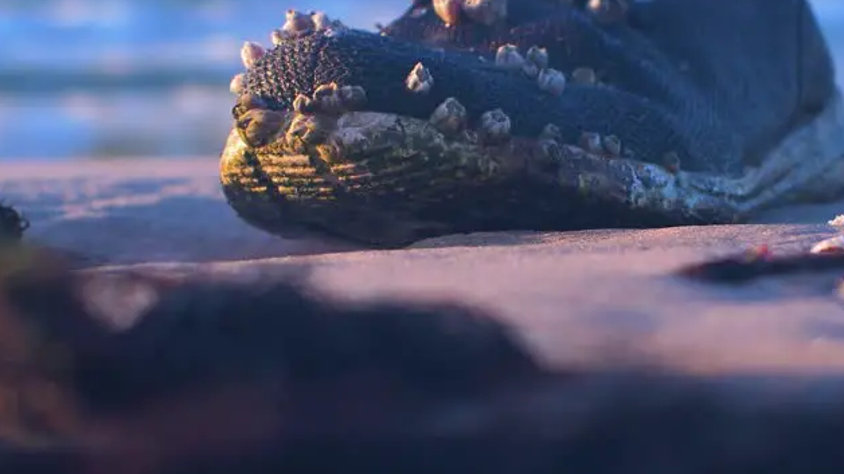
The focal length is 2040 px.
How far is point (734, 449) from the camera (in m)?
0.475
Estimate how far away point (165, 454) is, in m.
0.466
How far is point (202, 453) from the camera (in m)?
0.467
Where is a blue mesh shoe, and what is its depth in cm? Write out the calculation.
Location: (551, 89)
Endpoints: (231, 134), (829, 53)
Size in the image = sqrt((829 - 231)**2 + (134 - 53)**2) = 603 px
True size ~ 22.7 cm
Depth = focal length * true size / size in the image = 2040 * 22.7 / 603 = 76.8 cm
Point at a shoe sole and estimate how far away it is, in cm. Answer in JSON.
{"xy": [503, 176], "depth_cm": 70.0}
